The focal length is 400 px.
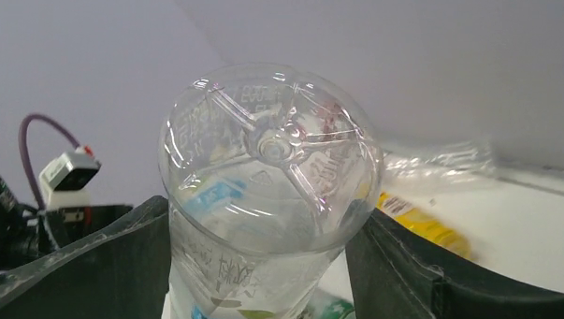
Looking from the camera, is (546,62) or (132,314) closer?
(132,314)

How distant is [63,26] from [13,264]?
51.7 cm

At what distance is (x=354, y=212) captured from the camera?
0.12 m

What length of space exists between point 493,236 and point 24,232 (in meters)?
0.60

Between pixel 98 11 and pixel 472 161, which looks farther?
pixel 98 11

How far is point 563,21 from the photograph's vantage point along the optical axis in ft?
1.36

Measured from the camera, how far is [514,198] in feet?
1.94

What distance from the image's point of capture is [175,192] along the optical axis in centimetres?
11.3

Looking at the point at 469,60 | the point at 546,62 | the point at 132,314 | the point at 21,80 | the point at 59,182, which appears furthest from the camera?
the point at 21,80

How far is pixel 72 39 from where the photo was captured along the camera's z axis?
774mm

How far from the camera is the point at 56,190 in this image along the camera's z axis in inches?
16.86

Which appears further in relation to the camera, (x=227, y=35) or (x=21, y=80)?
(x=227, y=35)

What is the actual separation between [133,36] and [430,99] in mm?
617

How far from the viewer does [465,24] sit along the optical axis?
0.49 m

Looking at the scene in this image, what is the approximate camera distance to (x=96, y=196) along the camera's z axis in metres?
0.86

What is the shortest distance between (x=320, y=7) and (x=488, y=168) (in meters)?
0.35

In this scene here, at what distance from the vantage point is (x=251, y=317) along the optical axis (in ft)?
0.44

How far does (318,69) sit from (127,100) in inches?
16.70

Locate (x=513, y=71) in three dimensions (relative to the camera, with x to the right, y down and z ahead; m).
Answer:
(0.283, -0.108, 0.500)

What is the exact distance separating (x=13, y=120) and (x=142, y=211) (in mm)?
777

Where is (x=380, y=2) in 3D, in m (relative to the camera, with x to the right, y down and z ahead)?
(0.132, -0.212, 0.544)

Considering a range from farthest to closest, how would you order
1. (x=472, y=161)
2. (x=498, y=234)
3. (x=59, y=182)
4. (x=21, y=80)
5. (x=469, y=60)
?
(x=21, y=80)
(x=472, y=161)
(x=498, y=234)
(x=469, y=60)
(x=59, y=182)

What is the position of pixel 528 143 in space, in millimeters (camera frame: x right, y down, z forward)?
(348, -23, 577)
